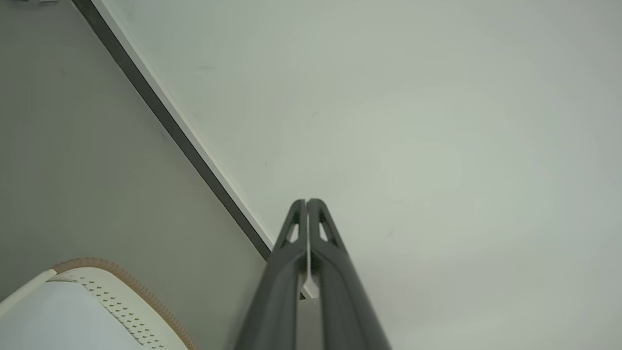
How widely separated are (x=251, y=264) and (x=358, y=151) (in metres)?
0.495

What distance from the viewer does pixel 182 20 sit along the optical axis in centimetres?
56.3

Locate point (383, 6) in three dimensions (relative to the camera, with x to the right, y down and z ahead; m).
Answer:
(0.141, -0.327, 0.521)

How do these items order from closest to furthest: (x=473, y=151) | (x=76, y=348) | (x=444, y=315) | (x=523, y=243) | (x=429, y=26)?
(x=76, y=348), (x=429, y=26), (x=473, y=151), (x=523, y=243), (x=444, y=315)

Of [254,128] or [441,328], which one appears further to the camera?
[441,328]

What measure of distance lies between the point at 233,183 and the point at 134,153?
0.866 feet

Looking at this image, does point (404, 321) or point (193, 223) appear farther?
point (404, 321)

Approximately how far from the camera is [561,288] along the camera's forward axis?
2.736ft

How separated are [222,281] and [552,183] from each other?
89.3cm

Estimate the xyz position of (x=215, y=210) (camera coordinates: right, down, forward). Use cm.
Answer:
(-28.2, 10.6, 77.2)

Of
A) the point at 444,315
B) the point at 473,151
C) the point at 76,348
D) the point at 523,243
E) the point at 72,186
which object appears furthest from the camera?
the point at 444,315

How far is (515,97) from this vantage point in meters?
0.577

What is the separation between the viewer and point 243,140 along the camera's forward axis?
695 mm

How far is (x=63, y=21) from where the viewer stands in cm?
52.3

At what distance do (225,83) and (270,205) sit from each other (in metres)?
0.362

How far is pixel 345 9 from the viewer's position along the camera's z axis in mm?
529

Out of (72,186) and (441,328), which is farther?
(441,328)

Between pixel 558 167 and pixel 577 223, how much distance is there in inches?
8.18

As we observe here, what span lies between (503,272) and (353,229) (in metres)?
0.505

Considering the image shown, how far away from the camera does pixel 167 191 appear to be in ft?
2.105

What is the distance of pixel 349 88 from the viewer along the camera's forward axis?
1.984 ft

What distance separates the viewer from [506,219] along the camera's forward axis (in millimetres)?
733

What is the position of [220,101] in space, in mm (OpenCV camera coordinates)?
(-221, -180, 647)
